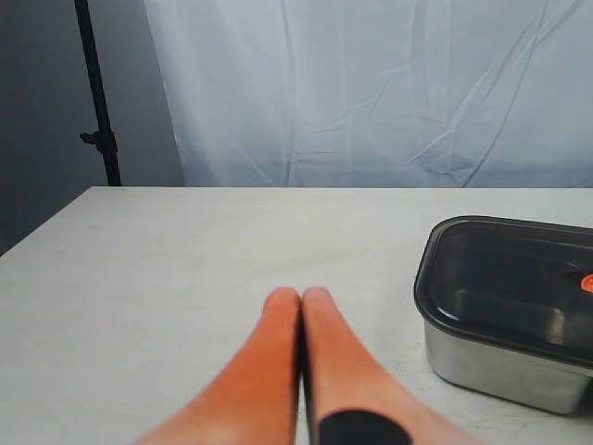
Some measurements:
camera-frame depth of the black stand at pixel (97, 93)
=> around 73.0 cm
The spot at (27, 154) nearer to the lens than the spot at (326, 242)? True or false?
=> false
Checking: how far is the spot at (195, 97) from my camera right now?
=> around 77.7 cm
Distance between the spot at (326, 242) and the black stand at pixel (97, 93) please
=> around 44.6 cm
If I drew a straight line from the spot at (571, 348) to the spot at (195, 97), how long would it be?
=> around 65.1 cm
